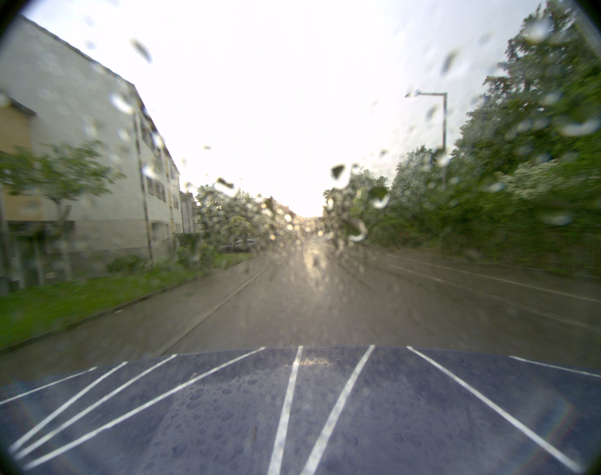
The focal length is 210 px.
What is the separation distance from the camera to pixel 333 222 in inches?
1819

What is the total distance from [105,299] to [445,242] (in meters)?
13.1

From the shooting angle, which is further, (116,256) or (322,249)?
(322,249)

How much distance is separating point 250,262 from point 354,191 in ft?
81.0

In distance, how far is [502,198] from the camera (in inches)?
317

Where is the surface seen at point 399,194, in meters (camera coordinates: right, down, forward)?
(10.35, -4.79, 22.38)

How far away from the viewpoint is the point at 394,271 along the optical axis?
8.99 meters

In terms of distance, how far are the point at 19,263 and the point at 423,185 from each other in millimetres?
23490

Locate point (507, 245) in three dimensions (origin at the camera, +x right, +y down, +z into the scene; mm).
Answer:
(7118, 185, 7297)

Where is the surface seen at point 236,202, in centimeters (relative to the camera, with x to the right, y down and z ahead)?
(-1349, -778, 4379)

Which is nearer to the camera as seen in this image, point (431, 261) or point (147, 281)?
point (147, 281)

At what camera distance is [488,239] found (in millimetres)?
8034

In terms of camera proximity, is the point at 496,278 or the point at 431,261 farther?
the point at 431,261

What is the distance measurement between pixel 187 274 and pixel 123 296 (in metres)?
3.08

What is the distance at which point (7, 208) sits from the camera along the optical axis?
704 centimetres

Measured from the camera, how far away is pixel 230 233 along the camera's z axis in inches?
1185

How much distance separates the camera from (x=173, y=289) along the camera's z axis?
6631 millimetres

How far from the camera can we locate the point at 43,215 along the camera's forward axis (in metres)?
8.49

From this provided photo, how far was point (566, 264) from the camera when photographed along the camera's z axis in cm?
567

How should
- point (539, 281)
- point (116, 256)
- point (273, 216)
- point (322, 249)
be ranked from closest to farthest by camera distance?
point (539, 281), point (116, 256), point (322, 249), point (273, 216)

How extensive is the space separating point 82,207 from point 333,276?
10956 mm

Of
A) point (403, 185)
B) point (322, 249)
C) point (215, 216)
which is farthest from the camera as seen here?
point (215, 216)

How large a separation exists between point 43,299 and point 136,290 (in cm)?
173
